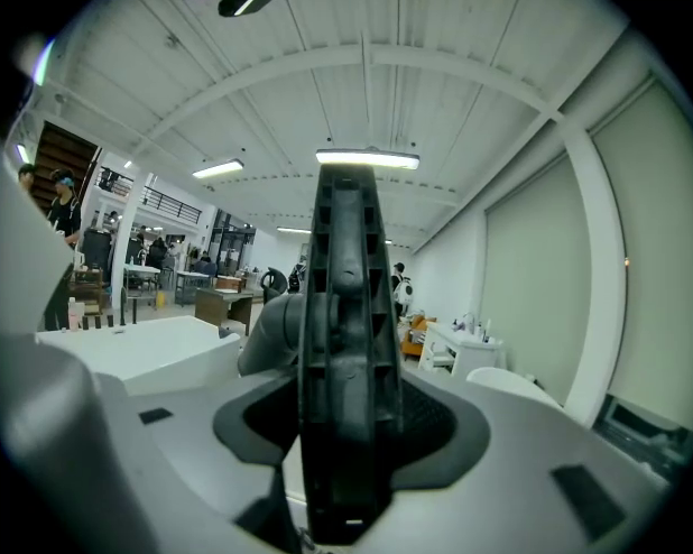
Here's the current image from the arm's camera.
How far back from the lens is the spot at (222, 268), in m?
Roughly 4.96 meters from the viewpoint.
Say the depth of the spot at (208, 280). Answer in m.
About 3.99 meters from the camera.
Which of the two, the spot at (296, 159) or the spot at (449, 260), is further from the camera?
The spot at (449, 260) is further.
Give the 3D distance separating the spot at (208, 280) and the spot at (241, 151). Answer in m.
About 3.55 meters, straight-line.
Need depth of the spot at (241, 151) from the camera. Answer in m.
It's roughly 2.11 meters from the lens.
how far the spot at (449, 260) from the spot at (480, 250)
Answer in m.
It's about 0.92 meters.
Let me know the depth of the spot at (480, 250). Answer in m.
About 2.03 meters.
